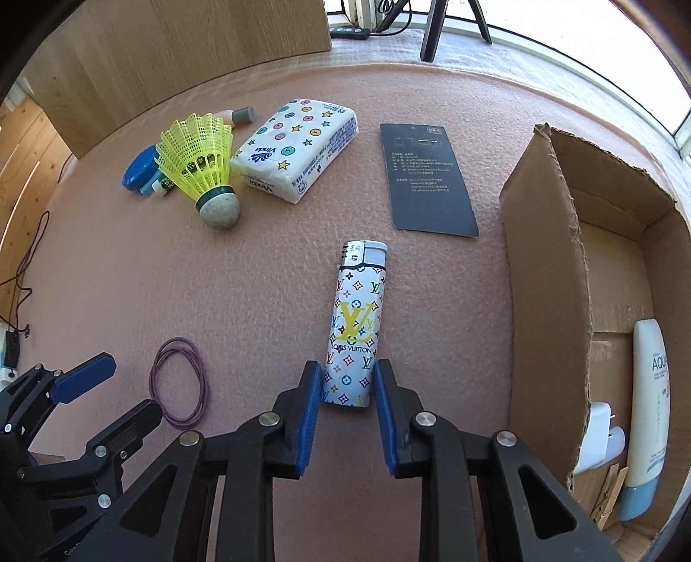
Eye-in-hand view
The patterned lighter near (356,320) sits 12.0 centimetres from the camera.
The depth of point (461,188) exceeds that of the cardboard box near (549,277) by 6.0 centimetres.
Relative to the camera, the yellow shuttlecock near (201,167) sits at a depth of 13.4 centimetres.
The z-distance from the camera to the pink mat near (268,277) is 14.4 centimetres.
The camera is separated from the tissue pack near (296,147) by 13.3 centimetres.
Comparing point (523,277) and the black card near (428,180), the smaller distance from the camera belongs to point (523,277).
